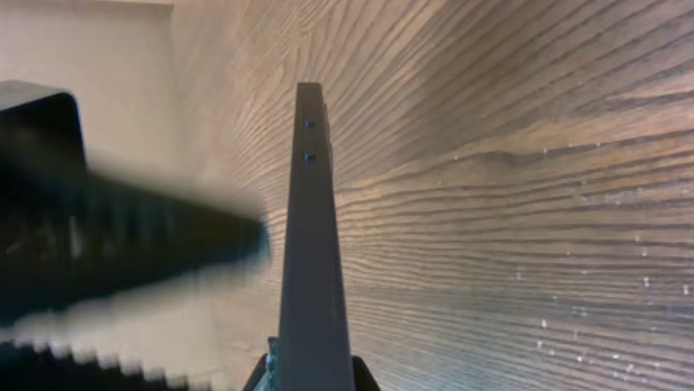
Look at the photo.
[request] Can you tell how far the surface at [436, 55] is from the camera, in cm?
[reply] It's roughly 26.0 centimeters from the lens.
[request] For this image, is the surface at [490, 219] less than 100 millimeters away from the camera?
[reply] No.
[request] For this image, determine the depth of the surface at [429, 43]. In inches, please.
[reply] 10.4 inches from the camera.
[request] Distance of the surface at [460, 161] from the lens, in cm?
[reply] Around 25.5 centimeters.
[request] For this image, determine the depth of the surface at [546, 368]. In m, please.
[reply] I'd estimate 0.225 meters.
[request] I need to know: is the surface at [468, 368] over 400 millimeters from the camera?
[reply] No.
